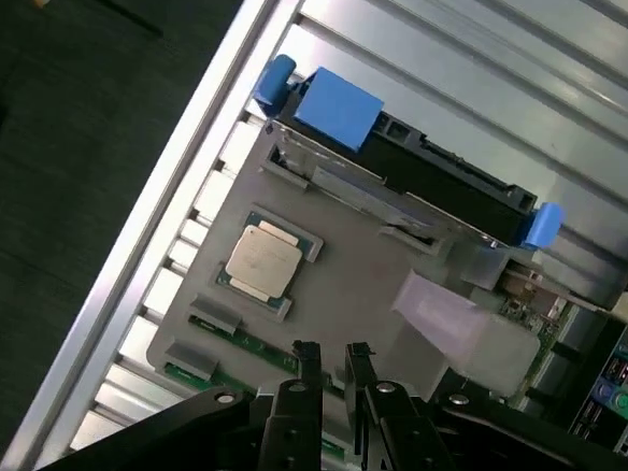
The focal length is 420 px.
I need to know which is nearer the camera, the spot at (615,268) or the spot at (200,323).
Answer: The spot at (200,323).
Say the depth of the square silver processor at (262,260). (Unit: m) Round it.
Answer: 0.29 m.
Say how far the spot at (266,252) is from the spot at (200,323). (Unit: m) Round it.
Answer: 0.06 m.
